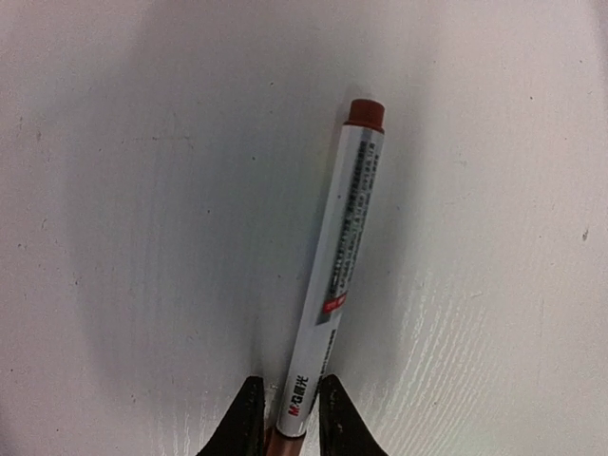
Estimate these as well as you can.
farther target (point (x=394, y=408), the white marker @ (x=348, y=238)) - point (x=394, y=408)
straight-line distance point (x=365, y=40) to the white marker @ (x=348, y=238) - 2.2 in
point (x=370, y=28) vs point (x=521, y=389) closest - point (x=370, y=28)
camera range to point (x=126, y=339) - 3.6 in
